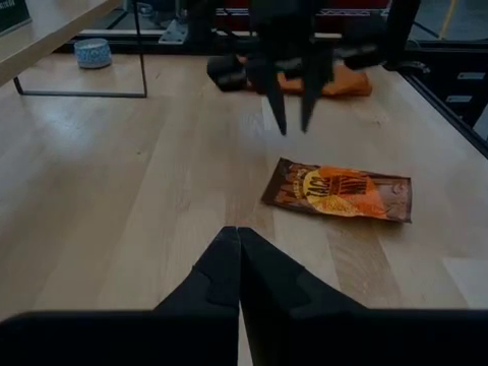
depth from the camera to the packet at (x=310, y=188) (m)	0.315
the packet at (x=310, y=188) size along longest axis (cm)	12.2
